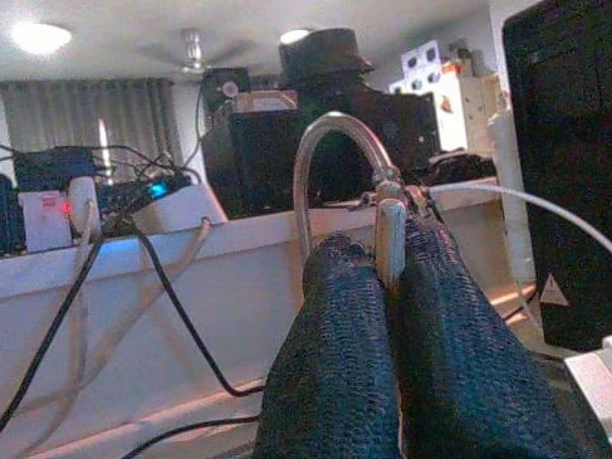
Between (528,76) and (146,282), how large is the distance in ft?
1.669

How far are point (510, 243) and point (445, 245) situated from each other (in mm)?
668

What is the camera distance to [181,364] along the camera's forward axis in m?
0.557

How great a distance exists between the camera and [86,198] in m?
0.519

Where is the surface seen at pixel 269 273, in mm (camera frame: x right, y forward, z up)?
(-42, 600, -52)

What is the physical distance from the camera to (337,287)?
7.6 centimetres

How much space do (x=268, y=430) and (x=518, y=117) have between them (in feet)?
2.179

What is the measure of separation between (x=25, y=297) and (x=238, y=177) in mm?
295

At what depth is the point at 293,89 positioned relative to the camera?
0.758 m

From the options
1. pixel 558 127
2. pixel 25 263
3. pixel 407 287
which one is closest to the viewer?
pixel 407 287

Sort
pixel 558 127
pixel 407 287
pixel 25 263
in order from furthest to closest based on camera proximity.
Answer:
pixel 558 127
pixel 25 263
pixel 407 287

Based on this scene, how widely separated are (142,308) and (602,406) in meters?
0.496

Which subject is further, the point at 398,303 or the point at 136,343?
the point at 136,343

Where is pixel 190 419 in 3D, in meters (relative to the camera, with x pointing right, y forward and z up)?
(-0.124, 0.559, -0.204)

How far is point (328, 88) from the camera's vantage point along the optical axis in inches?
29.49

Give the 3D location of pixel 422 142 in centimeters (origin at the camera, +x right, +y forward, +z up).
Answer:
(17.5, 75.0, 13.0)

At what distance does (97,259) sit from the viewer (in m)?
0.505

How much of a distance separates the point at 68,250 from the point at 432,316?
48.8 centimetres

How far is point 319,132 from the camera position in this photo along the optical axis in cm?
47.1

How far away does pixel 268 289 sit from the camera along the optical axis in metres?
0.599

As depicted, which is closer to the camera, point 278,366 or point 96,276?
point 278,366

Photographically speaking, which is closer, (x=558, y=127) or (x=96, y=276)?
(x=96, y=276)

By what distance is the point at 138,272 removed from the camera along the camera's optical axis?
1.721ft
